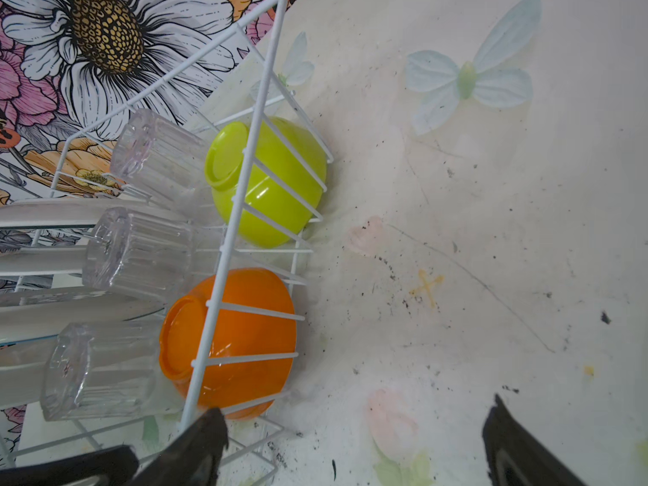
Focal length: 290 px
Relative to the camera, the green bowl seen at 269,198 sits at a depth of 22.5 cm.
The alignment correction needed for the green bowl seen at 269,198 in the end effector's frame is 6.3 cm to the left and 2.6 cm up.
Measured along the approach axis, the fingertips are short of the orange bowl seen at 248,334 by 9.2 cm.
To grasp the orange bowl seen at 248,334, the jaws have to slide left.
